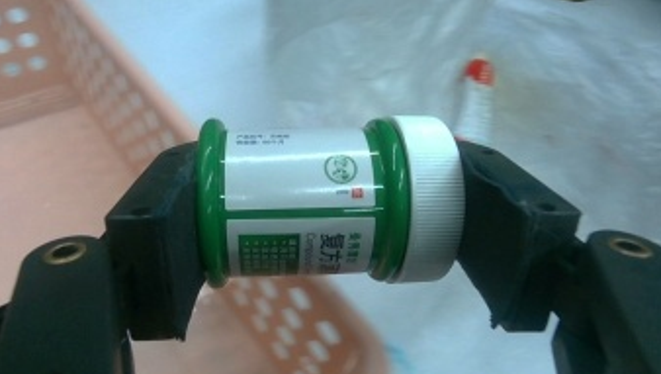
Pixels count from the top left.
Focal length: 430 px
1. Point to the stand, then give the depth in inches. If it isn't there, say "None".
None
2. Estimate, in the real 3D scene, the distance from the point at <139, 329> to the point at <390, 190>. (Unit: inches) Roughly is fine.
~2 inches
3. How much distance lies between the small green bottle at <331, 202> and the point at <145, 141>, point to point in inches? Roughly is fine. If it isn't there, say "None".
~6 inches
